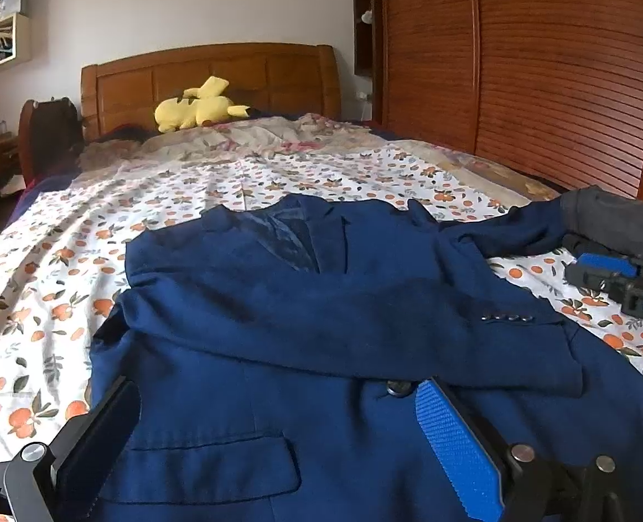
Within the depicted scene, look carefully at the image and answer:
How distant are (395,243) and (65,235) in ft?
1.86

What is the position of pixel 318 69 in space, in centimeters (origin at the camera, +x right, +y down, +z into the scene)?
(1.3, -115.8, 183.6)

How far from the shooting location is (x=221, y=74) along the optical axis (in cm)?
164.0

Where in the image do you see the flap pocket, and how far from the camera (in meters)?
[203,465], 0.181 meters

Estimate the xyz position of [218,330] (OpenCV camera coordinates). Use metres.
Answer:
(-0.088, 0.060, 0.279)

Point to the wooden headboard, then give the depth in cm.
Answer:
(226, 73), 164.8 cm

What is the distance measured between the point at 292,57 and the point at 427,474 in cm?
209.1

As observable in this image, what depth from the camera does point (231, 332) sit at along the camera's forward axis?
275 millimetres

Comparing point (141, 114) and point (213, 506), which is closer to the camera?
point (213, 506)

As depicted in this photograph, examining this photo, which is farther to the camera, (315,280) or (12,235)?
(12,235)

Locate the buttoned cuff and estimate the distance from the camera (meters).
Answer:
[508,318], 0.304 meters

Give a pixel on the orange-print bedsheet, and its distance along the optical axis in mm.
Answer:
[4,299], 311 mm

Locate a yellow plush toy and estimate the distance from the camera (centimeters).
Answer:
(198, 109), 150.2 centimeters

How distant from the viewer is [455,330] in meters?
0.28

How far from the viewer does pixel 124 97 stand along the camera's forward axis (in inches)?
58.16

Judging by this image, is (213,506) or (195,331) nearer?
(213,506)

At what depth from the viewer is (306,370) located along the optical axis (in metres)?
0.25

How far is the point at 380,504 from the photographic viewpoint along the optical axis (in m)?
0.16

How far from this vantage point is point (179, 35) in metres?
1.52

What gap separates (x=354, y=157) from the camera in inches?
42.58

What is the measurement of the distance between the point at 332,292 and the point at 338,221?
22.8 centimetres

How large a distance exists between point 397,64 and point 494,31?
2.231 feet

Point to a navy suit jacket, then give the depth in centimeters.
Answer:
[281,311], 32.6 centimeters
